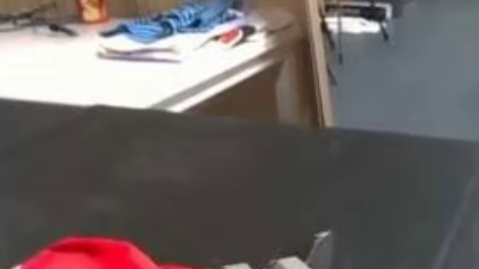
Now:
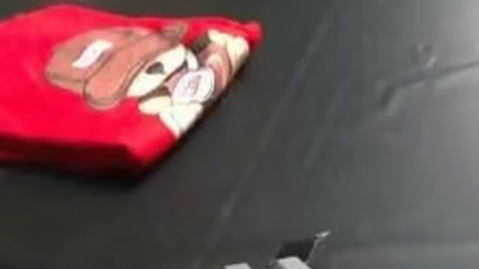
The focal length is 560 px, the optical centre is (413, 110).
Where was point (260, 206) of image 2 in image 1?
out of view
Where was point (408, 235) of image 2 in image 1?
out of view
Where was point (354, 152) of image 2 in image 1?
out of view
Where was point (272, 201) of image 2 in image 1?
out of view
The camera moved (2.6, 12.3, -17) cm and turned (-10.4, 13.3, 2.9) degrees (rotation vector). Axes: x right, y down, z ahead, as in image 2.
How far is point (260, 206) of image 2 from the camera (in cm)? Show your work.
Same point in image 1: out of view, so can't triangulate
Depth ≈ 36.6 cm
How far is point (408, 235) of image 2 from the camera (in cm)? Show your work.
Same point in image 1: out of view, so can't triangulate
Depth ≈ 34.6 cm
